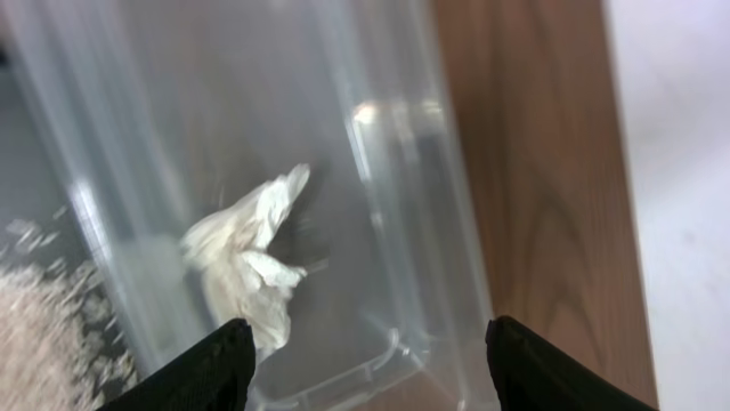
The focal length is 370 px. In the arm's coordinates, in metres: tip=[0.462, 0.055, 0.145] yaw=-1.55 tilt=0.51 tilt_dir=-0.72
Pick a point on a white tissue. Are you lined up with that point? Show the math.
White tissue: at (249, 283)
Going straight down, the gripper lands at: (282, 240)
Error right in the image ~ -0.021 m
Error up in the image ~ -0.019 m
Image right, in the arm's axes = (cos(yaw), sin(yaw)) = (cos(-1.55), sin(-1.55)) = (0.021, -1.000)
Image up, in the arm's axes = (-sin(yaw), cos(yaw)) = (1.000, 0.021)
Move = error right * image right + error up * image up = -0.021 * (0.021, -1.000) + (-0.019) * (1.000, 0.021) = (-0.019, 0.021) m
Goal = tip + move = (0.462, 0.055) + (-0.019, 0.021) = (0.443, 0.076) m
Distance to move = sqrt((-0.019)**2 + 0.021**2) = 0.028 m
Lined up (within 0.02 m)? 0.028 >= 0.02, so no
